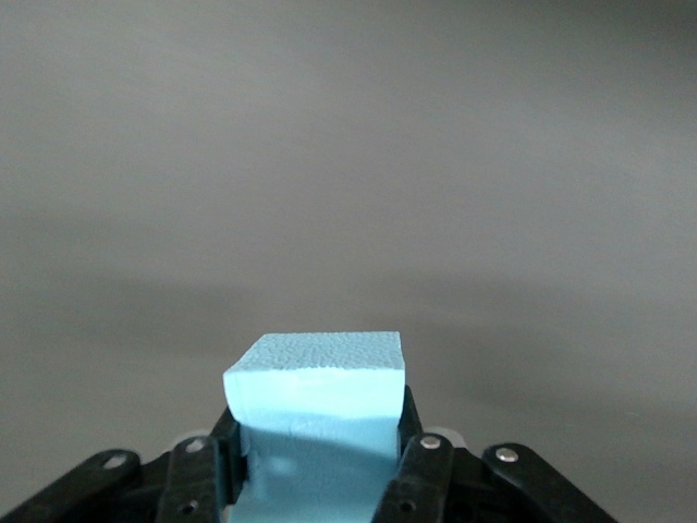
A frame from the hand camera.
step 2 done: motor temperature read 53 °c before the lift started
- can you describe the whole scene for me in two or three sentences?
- a light blue block with a textured top is held between the black fingers of a gripper at the bottom of the view. behind it is a plain grey surface with some soft, blurry shadows. nothing else is in sight.
- At what distance from the camera does the blue block located at [315, 375] appear?
- 132 mm
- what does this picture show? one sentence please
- it shows a robot-style gripper holding a light blue block in front of a plain grey surface.
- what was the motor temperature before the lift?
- the motor temperature was 53 °c before the lift.
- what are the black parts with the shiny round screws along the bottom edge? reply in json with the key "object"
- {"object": "gripper fingers"}
- Depth of the point at [289, 38] from the viewer?
- 336 mm
- Give me the depth of the point at [85, 290].
- 382 mm
- How far away from the viewer does the point at [451, 181] sit?
- 359 mm
